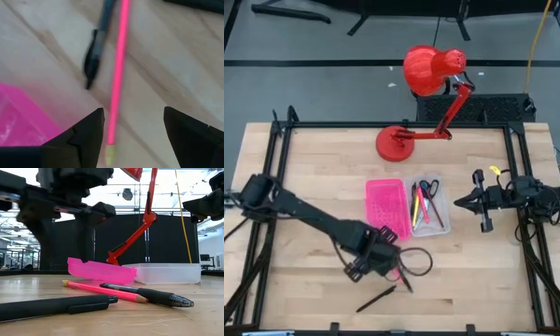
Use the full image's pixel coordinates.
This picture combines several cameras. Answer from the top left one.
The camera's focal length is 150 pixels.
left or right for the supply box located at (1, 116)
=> left
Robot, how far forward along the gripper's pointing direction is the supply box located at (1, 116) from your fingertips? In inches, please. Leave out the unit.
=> 1.5
